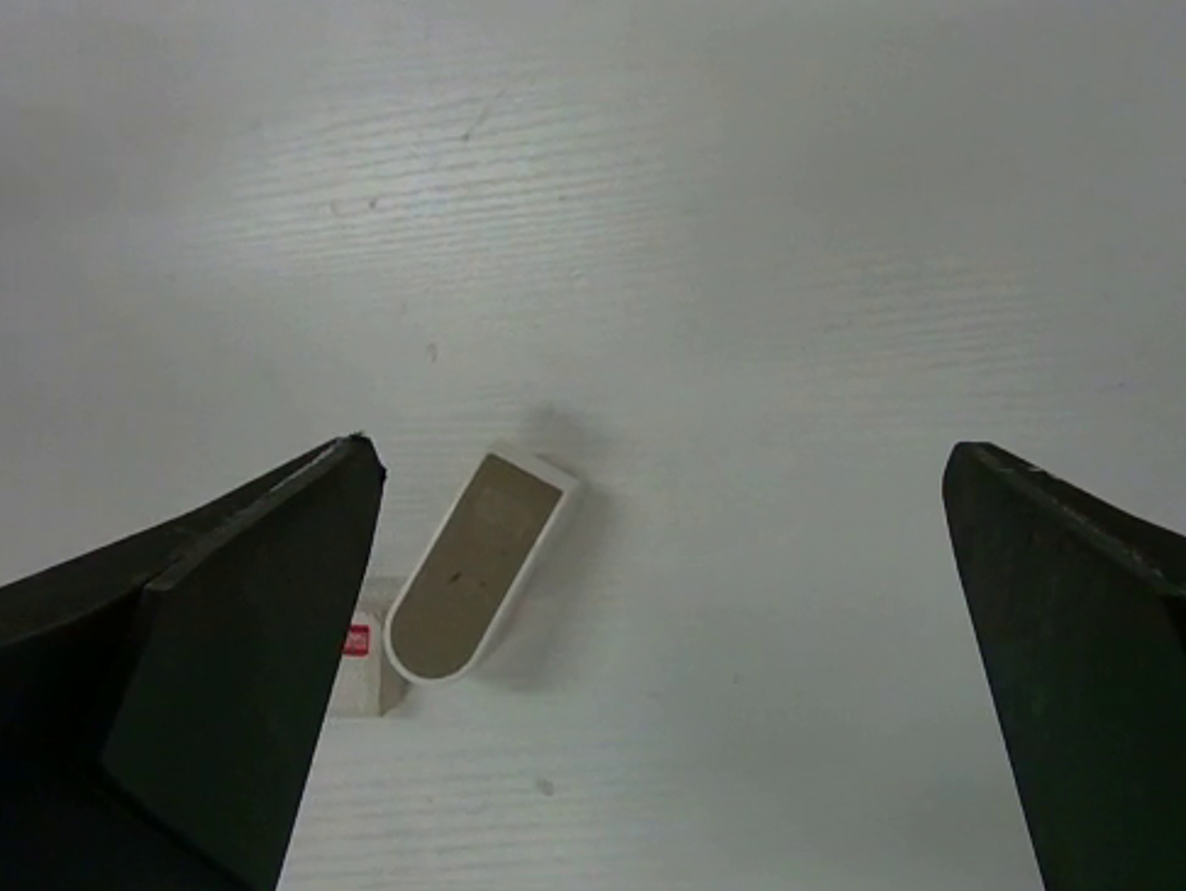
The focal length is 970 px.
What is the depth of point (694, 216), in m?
0.288
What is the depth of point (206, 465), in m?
0.295
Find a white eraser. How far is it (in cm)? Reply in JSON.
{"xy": [364, 660], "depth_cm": 26.8}
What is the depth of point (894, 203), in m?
0.283
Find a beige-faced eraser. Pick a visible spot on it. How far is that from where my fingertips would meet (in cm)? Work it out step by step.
Where the fingertips would meet: pixel (655, 462), depth ≈ 14.9 cm
Beige-faced eraser: pixel (477, 565), depth ≈ 24.9 cm
Ahead = object depth - fingertip depth = 24.9 - 14.9 = 10.0 cm
Right of the fingertips ≈ -4.6 cm
Down from the fingertips ≈ 4.1 cm
Distance = √(ahead² + right² + down²) = √(10.0² + (-4.6)² + 4.1²) = 11.7 cm
